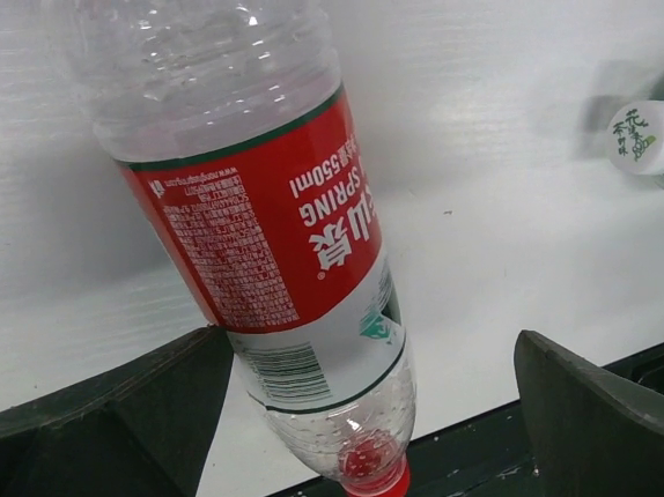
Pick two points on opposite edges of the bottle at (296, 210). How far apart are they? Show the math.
True span ≈ 5.6 cm
Endpoints: (181, 272), (365, 174)
Span in the image = √((365 − 181)² + (272 − 174)²) = 208 px
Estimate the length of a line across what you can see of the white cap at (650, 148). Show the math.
True span ≈ 2.9 cm
Endpoints: (650, 101), (650, 175)
Span in the image = 175 − 101 = 74 px
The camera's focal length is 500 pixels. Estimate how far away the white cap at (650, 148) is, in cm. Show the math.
Distance = focal length × true span ÷ span in the image = 500 × 2.9 ÷ 74 = 19.6 cm
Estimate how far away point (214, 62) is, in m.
0.103
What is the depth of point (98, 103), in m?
0.105
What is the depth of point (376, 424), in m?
0.187
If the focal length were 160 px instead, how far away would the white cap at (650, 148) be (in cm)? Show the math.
Distance = focal length × true span ÷ span in the image = 160 × 2.9 ÷ 74 = 6.3 cm
